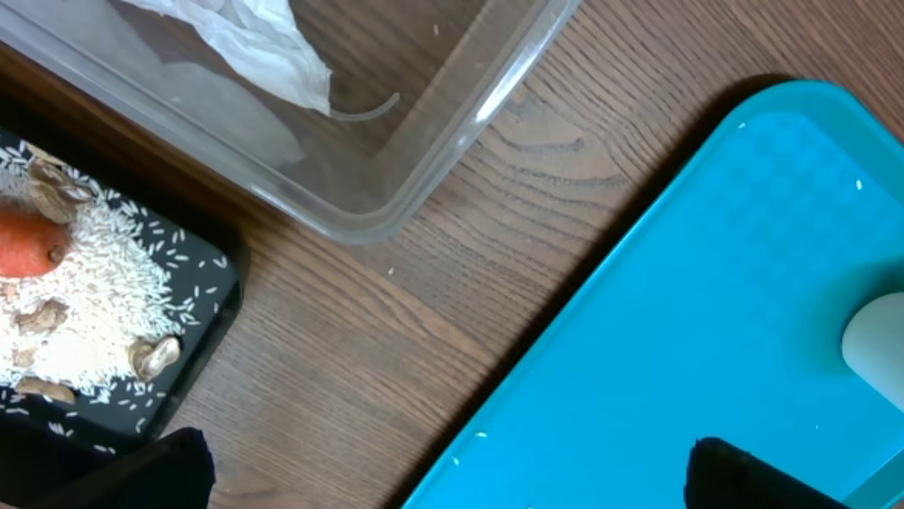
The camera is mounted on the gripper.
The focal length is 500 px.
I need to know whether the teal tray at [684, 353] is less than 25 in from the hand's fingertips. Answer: Yes.
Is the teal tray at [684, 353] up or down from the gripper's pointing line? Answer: Down.
